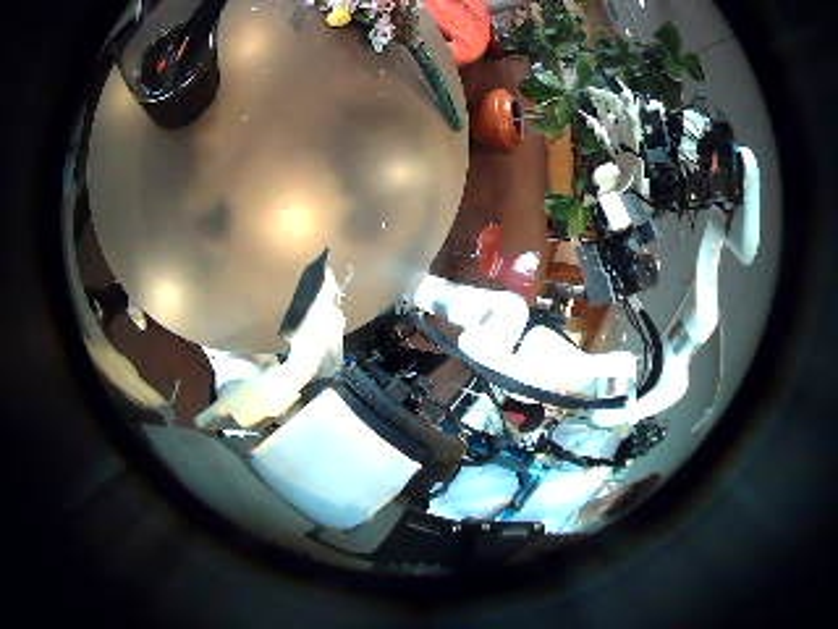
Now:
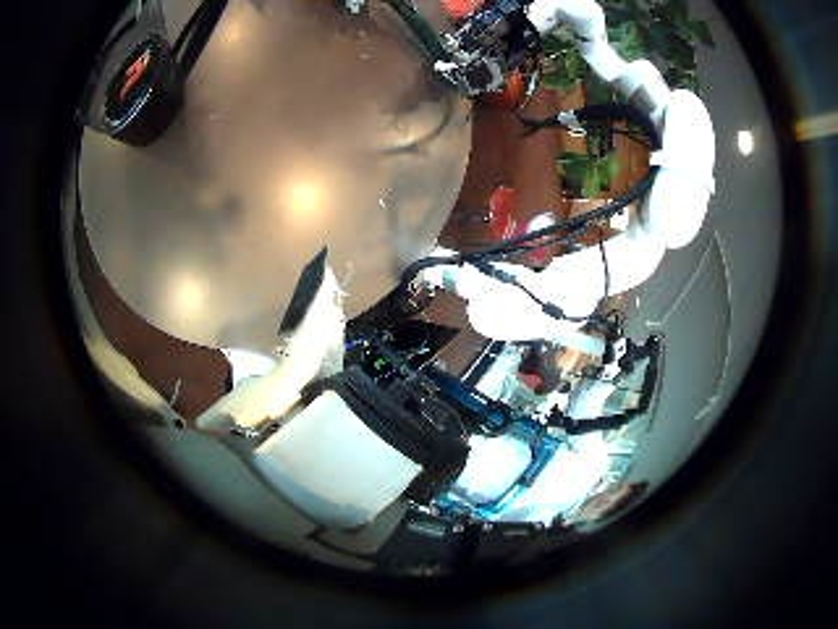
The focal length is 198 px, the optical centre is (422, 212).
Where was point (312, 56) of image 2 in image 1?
[337, 84]
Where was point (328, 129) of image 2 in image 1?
[343, 152]
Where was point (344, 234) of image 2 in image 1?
[342, 247]
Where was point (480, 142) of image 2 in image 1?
[474, 180]
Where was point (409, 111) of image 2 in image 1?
[414, 145]
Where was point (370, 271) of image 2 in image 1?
[364, 289]
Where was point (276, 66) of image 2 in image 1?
[304, 87]
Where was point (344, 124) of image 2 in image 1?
[357, 149]
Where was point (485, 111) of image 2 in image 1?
[480, 153]
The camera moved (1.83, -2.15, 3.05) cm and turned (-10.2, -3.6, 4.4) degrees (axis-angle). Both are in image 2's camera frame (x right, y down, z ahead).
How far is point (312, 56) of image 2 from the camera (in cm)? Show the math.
Match in image 1: (337, 84)
Lens distortion: too large to triangulate
Depth by eye ≈ 22.7 cm
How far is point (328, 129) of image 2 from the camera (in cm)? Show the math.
Match in image 1: (343, 152)
Lens distortion: too large to triangulate
Depth by eye ≈ 27.1 cm
